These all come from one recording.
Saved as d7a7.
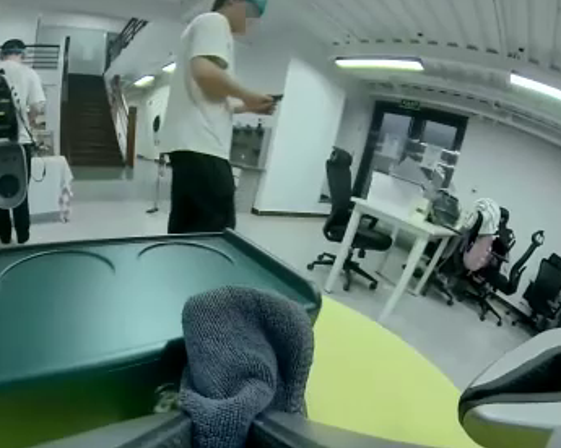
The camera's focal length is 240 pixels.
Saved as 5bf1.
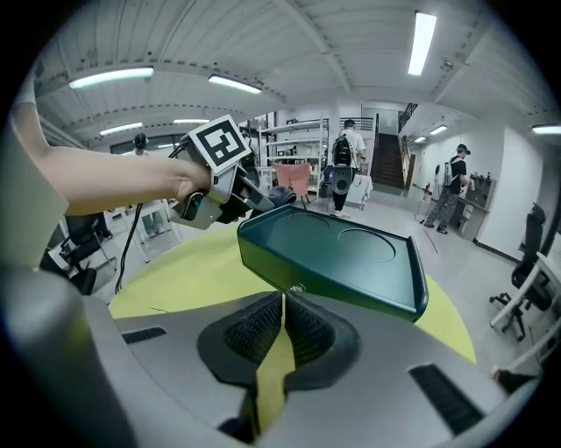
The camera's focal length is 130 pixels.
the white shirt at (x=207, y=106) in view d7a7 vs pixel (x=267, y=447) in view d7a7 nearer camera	Pixel (x=267, y=447) in view d7a7
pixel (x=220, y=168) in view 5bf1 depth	16.4 centimeters
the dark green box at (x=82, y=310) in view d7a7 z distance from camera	10.2 centimeters
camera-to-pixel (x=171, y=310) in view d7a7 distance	12.9 centimeters
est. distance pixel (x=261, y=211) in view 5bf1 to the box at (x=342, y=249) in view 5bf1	16.5 centimeters
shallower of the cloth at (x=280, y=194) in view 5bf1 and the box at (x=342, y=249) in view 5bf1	The box
